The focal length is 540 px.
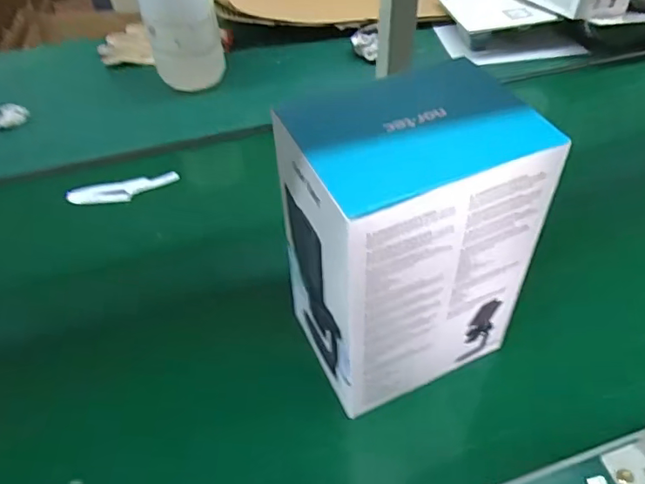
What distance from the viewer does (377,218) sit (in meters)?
0.284

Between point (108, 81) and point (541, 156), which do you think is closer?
point (541, 156)

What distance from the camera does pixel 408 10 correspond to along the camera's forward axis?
65.8cm

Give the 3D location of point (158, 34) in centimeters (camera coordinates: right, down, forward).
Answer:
(-21.8, -27.8, 73.3)

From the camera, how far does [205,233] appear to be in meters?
0.639

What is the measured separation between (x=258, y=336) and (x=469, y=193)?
375 mm

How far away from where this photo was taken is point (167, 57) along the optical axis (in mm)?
751

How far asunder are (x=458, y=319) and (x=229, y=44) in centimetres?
65.4

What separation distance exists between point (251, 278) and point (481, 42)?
528 mm

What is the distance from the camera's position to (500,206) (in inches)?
12.83

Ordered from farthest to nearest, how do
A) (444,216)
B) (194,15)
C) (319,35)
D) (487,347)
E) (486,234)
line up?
(319,35) → (194,15) → (487,347) → (486,234) → (444,216)

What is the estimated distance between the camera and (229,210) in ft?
2.249

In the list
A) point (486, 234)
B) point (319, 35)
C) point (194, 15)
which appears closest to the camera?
point (486, 234)

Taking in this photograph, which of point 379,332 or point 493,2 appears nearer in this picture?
point 379,332

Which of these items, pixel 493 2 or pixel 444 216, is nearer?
pixel 444 216

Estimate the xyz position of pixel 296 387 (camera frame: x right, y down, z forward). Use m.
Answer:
(-0.029, 0.169, 0.635)

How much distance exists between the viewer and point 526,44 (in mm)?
848

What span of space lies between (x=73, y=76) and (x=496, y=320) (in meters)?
0.763

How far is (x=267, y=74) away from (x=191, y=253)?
1.217 ft

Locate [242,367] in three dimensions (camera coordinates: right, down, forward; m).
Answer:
(-0.086, 0.136, 0.597)

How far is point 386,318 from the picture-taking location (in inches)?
14.24

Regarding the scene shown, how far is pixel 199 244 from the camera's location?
0.623 metres

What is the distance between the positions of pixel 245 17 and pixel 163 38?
0.162 m
